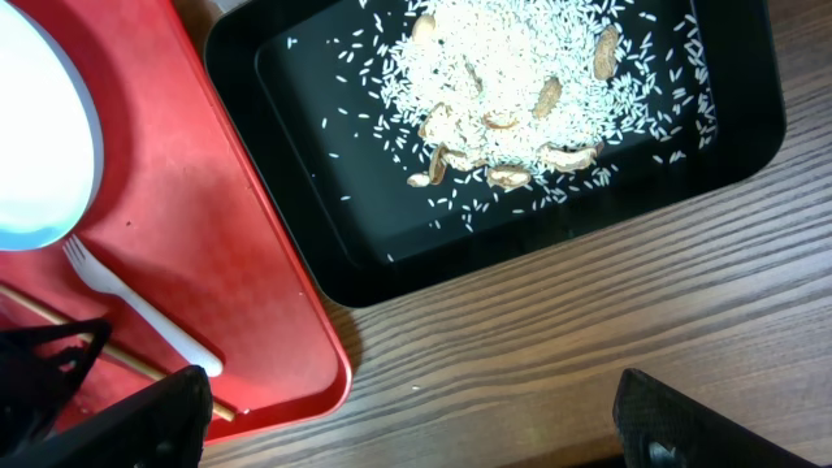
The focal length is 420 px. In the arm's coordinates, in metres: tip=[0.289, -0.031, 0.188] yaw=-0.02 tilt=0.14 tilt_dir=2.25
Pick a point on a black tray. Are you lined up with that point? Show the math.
Black tray: at (278, 90)
Where the gripper would land: (441, 193)
Offset right in the picture ≈ -0.106 m
Offset up in the picture ≈ 0.065 m
Picture right, in the arm's axes = (cos(yaw), sin(yaw)) = (cos(-0.02), sin(-0.02)) = (1.000, -0.020)
Picture up, in the arm's axes = (-sin(yaw), cos(yaw)) = (0.020, 1.000)
Move = offset right × picture right + offset up × picture up = -0.106 × (1.000, -0.020) + 0.065 × (0.020, 1.000) = (-0.105, 0.067) m
Goal = tip + move = (0.289, -0.031) + (-0.105, 0.067) = (0.184, 0.036) m
Distance to move = √((-0.105)² + 0.067²) = 0.125 m
Lined up (within 0.02 m)? 0.125 ≥ 0.02, so no
